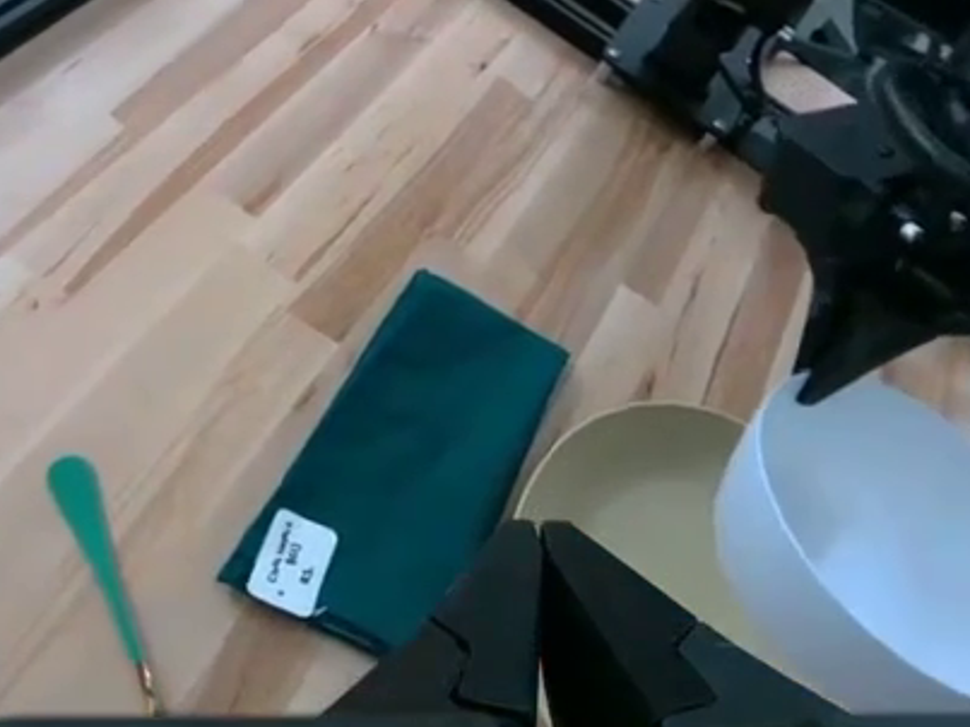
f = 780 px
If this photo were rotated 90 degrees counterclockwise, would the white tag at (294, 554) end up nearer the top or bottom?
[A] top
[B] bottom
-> B
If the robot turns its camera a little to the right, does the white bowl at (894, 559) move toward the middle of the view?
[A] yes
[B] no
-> A
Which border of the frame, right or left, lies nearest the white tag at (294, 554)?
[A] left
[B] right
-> A
